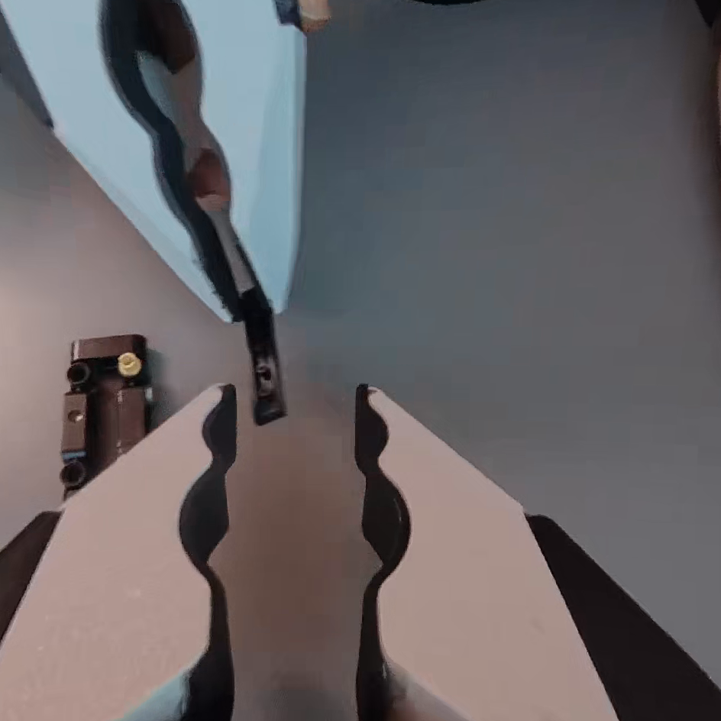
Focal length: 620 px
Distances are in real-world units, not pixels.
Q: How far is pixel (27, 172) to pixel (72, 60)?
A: 4 inches
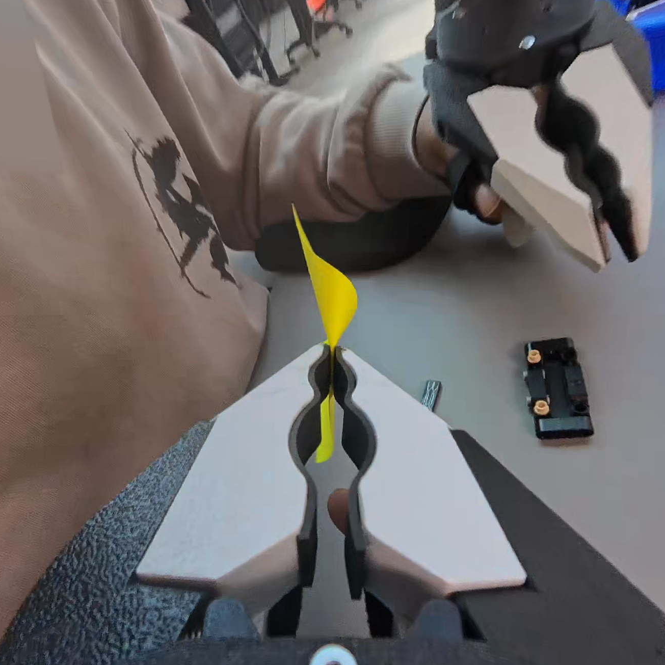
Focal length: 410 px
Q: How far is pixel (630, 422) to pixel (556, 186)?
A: 4 inches
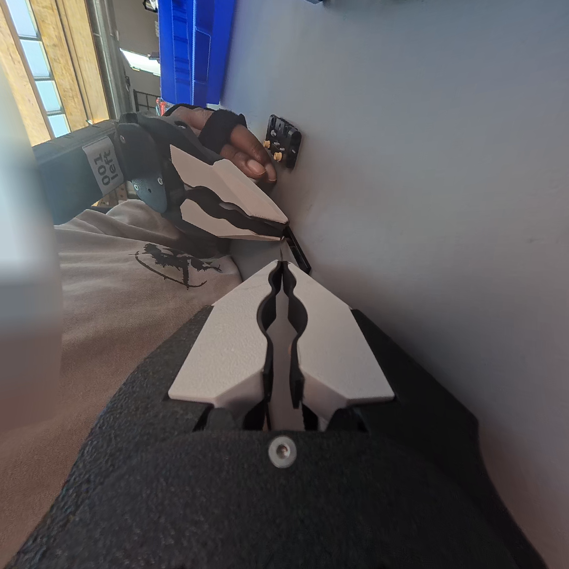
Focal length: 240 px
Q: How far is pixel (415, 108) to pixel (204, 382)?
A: 4 inches
